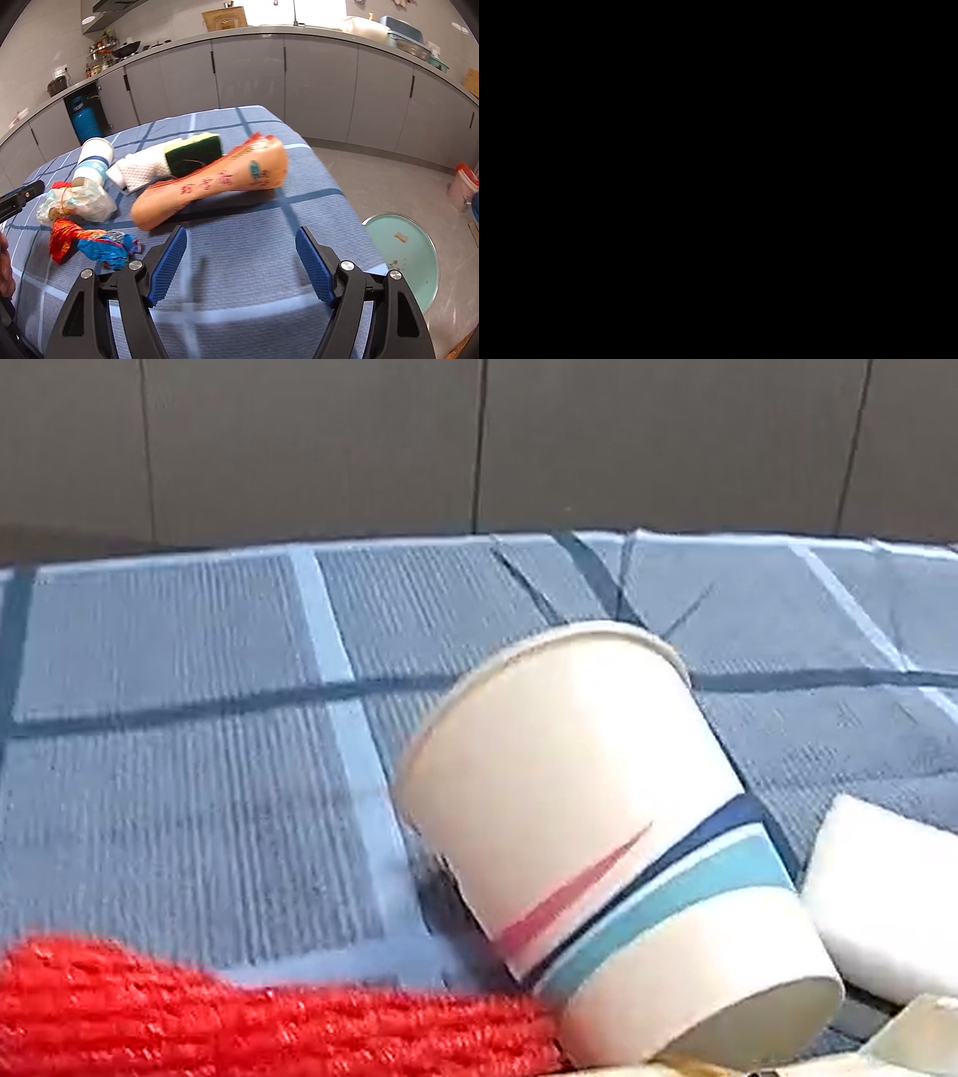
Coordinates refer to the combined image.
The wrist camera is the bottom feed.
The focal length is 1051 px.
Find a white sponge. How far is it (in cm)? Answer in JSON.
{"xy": [899, 911], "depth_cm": 20.7}
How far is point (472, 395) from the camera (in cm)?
111.7
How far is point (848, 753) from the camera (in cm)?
29.6
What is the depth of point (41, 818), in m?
0.272
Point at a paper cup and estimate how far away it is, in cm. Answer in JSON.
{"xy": [610, 843], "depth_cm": 18.8}
